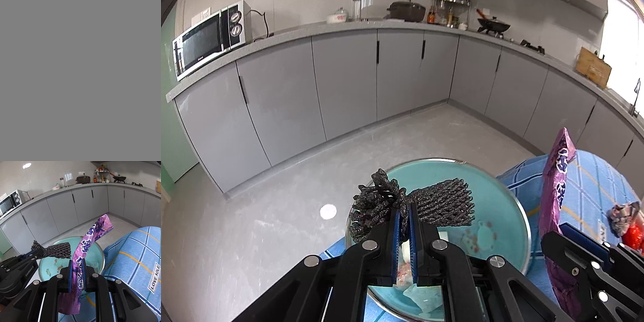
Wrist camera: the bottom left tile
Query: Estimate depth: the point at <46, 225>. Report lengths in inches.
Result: 41.1
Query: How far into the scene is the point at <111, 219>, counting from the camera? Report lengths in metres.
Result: 1.523
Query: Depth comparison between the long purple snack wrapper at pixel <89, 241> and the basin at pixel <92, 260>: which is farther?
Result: basin
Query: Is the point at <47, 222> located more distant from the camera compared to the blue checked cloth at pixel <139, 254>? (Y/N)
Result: Y
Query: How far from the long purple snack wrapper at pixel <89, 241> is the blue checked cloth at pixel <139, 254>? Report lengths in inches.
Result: 6.7
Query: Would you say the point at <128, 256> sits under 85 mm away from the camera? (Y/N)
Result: N
